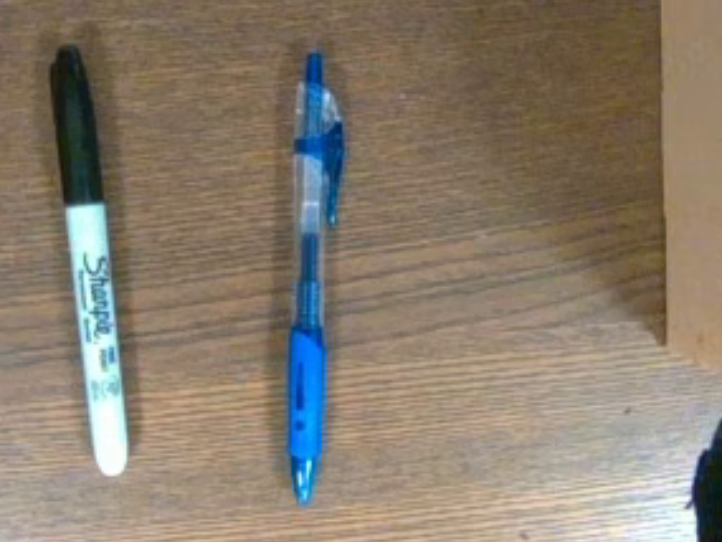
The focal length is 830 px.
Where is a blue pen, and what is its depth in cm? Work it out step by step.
Position in the image: (320, 130)
Endpoints: (308, 502), (321, 70)
Size in pixels = sqrt((321 - 308)^2 + (502 - 70)^2) = 432 px
Actual size: about 14.0 cm
Distance = focal length * actual size / size in pixels = 830 * 14.0 / 432 = 26.9 cm
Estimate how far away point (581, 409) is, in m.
0.274
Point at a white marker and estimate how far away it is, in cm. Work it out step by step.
Position in the image: (72, 97)
Endpoints: (66, 46), (113, 474)
Size in pixels = sqrt((113 - 66)^2 + (474 - 46)^2) = 431 px
Actual size: about 13.7 cm
Distance = focal length * actual size / size in pixels = 830 * 13.7 / 431 = 26.4 cm
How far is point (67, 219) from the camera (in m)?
0.257
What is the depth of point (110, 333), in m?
0.258
